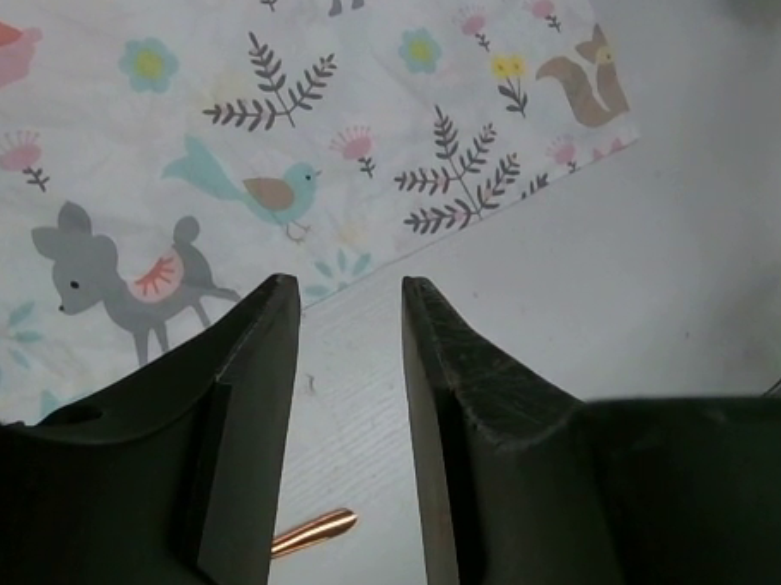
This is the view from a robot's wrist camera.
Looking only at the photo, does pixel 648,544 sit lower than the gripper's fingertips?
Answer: yes
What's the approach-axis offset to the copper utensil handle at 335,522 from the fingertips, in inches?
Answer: about 0.4 in
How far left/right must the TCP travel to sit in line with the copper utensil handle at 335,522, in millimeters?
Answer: left by 13 mm
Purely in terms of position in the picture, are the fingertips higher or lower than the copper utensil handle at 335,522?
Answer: higher
